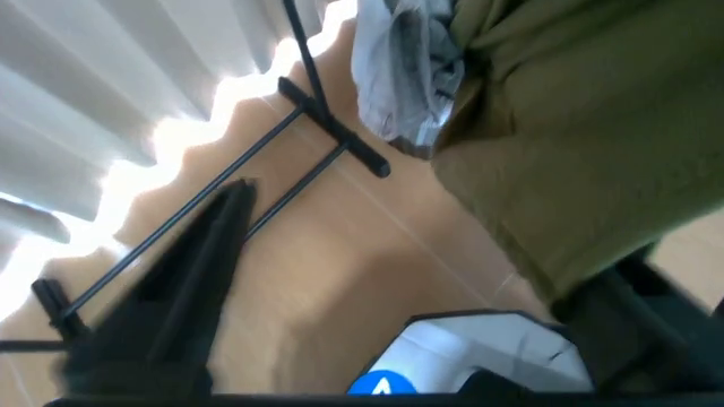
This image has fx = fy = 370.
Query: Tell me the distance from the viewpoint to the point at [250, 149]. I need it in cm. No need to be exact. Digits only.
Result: 96
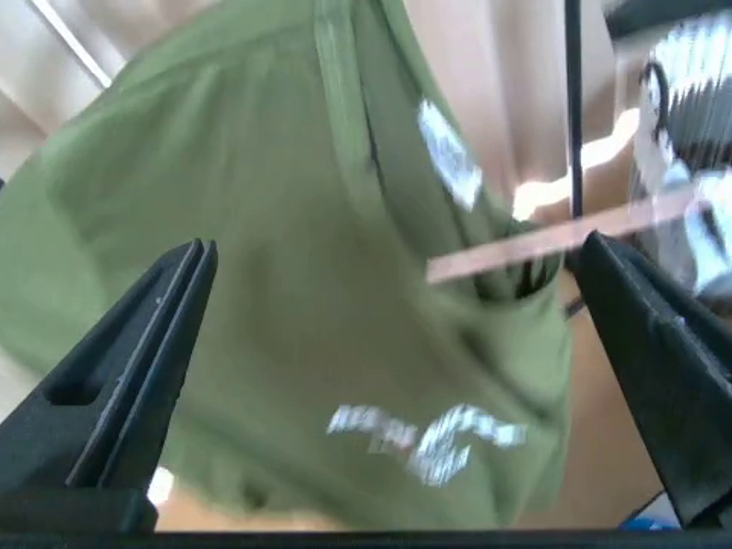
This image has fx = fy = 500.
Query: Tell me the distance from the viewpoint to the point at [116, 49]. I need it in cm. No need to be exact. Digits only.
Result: 68
